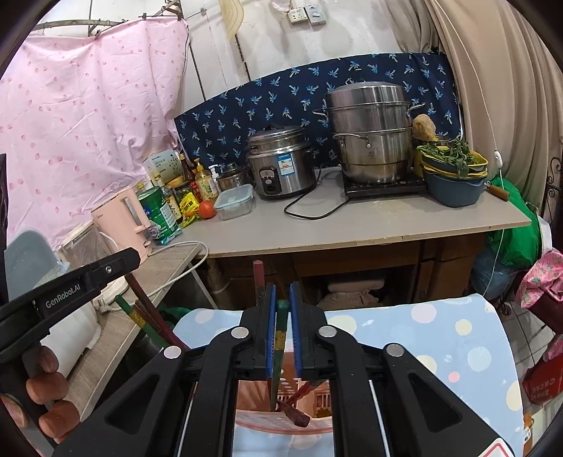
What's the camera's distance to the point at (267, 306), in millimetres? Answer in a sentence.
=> The distance between the lens and the point at (267, 306) is 100 millimetres.
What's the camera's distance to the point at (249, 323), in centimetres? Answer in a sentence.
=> In this image, the depth of the point at (249, 323) is roughly 8.9 centimetres.
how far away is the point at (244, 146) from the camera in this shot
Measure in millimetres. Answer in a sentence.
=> The point at (244, 146) lies at roughly 1049 millimetres from the camera.
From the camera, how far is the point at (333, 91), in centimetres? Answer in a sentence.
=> Seen from the camera, the point at (333, 91) lies at a depth of 55.4 centimetres.
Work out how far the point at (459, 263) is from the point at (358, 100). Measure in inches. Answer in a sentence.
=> Measured point to point, the point at (459, 263) and the point at (358, 100) are 25.5 inches apart.
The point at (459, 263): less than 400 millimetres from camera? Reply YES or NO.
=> NO
